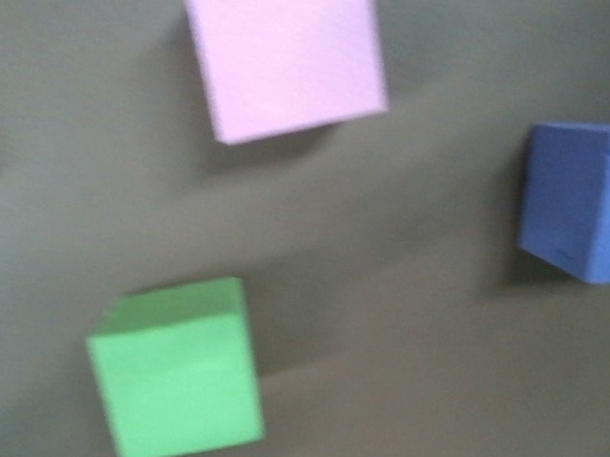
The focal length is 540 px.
Which one is deeper in the image, the pale pink block seen at (282, 20) or the green block seen at (171, 354)? Answer in a sentence.
Between the green block seen at (171, 354) and the pale pink block seen at (282, 20), the greater distance from the camera belongs to the green block.
Looking at the green block seen at (171, 354), how wide is it? Answer in a sentence.
The real width of the green block seen at (171, 354) is roughly 0.063 m.
